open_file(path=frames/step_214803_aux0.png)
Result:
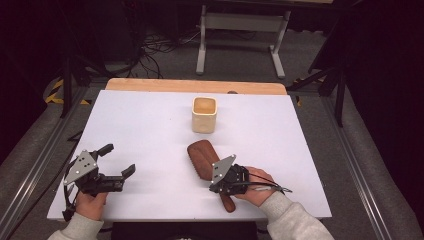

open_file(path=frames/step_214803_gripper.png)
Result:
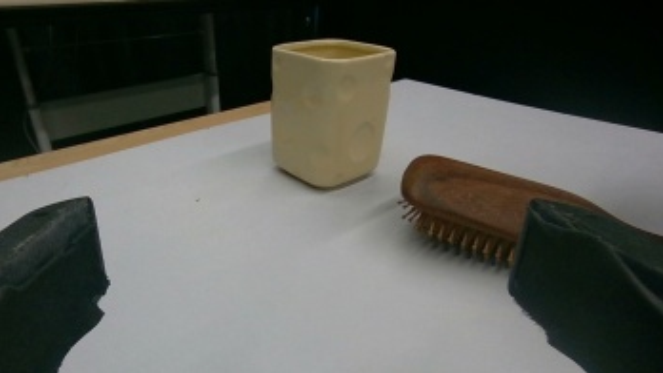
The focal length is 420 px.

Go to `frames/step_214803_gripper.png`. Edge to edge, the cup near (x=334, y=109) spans 9.8 cm.
